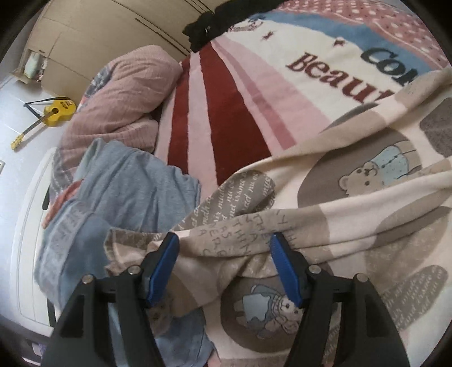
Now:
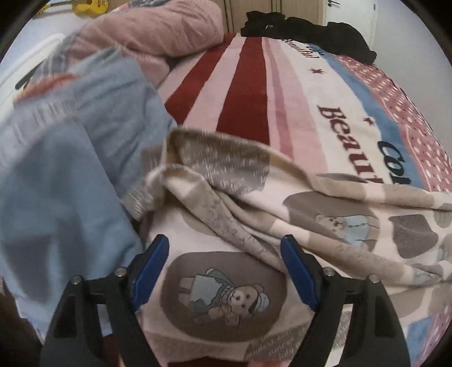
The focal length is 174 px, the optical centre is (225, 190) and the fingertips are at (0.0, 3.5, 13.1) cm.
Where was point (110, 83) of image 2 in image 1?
[107, 173]
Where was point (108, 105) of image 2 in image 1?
[114, 190]
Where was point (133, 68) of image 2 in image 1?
[117, 148]
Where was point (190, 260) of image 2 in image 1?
[236, 286]
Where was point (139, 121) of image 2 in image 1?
[147, 186]
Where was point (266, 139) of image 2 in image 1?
[257, 131]
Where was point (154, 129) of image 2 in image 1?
[163, 185]
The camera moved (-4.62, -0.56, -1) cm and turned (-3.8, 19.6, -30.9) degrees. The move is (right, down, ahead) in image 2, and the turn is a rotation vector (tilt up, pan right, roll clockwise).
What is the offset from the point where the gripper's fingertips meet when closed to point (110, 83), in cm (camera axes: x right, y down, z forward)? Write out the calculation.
Match in image 1: (107, 173)
Lens distortion: too large to triangulate
Depth by eye ~ 15.3 cm
Right of the camera ~ -14.6 cm
Down from the camera ~ -13.6 cm
From the fingertips = (right, down, depth) - fingertips = (-14.6, -13.6, 15.3) - (0.0, 3.5, 13.1) = (-14.6, -17.1, 2.2) cm
Would the fingertips close on that exact spot? no
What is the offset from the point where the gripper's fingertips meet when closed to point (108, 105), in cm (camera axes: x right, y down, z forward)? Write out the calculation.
Match in image 1: (114, 190)
Lens distortion: too large to triangulate
Depth by eye ~ 15.5 cm
Right of the camera ~ -14.1 cm
Down from the camera ~ -10.3 cm
From the fingertips = (right, down, depth) - fingertips = (-14.1, -10.3, 15.5) - (0.0, 3.5, 13.1) = (-14.1, -13.8, 2.4) cm
Would the fingertips close on that exact spot? no
